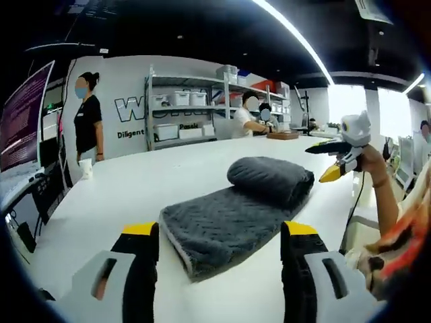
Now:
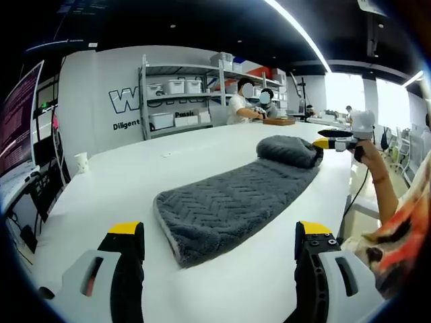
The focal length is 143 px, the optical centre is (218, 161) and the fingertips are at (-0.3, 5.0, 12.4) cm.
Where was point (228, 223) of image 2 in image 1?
[237, 236]
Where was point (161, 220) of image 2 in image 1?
[169, 234]
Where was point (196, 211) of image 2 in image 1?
[204, 225]
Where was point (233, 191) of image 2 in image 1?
[239, 205]
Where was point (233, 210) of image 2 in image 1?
[241, 224]
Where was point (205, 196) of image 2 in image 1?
[212, 210]
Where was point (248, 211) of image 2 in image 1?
[255, 225]
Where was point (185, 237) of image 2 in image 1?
[196, 252]
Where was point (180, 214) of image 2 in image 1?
[188, 228]
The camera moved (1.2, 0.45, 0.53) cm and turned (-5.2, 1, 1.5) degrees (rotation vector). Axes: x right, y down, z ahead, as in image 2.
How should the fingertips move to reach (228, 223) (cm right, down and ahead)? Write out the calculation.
Same point in image 1: (237, 236)
Lens distortion: small
With the camera's turn undone = (237, 236) rotated by (5.2, -1, -1.5) degrees = (235, 220)
Disparity in x = 235 - 228 = 7 px, too small to triangulate
Depth ≈ 17.9 cm
Right of the camera ≈ 1.4 cm
Down from the camera ≈ 8.3 cm
Offset = (right, down, depth) - fingertips = (1.4, 8.3, 17.9) - (-0.3, 5.0, 12.4) = (1.7, 3.3, 5.5) cm
If I closed now, would that point be between the fingertips? no
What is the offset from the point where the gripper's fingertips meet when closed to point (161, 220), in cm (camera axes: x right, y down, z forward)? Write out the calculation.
Same point in image 1: (169, 234)
Lens distortion: too large to triangulate
Depth ≈ 17.6 cm
Right of the camera ≈ -8.0 cm
Down from the camera ≈ 8.2 cm
Offset = (right, down, depth) - fingertips = (-8.0, 8.2, 17.6) - (-0.3, 5.0, 12.4) = (-7.7, 3.2, 5.2) cm
If I closed now, would that point be between the fingertips? no
